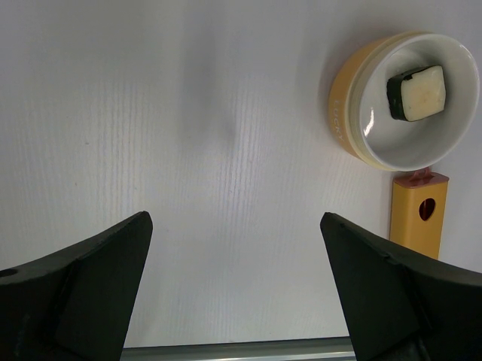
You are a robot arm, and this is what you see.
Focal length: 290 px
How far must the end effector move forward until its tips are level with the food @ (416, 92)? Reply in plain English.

The approach depth from the fingertips to the food @ (416, 92) is about 5.7 in.

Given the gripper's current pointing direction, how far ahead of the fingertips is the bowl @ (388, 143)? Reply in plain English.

The remaining forward travel before the fingers are even with the bowl @ (388, 143) is 5.7 in.

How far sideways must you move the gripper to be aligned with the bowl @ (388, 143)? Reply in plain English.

The left/right gap between the gripper fingers and the bowl @ (388, 143) measures 6.0 in to the right.

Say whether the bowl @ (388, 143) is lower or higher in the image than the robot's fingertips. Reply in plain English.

The bowl @ (388, 143) is higher in the image.

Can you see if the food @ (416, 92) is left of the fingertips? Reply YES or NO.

NO

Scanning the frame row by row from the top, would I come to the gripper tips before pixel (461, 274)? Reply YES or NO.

YES.

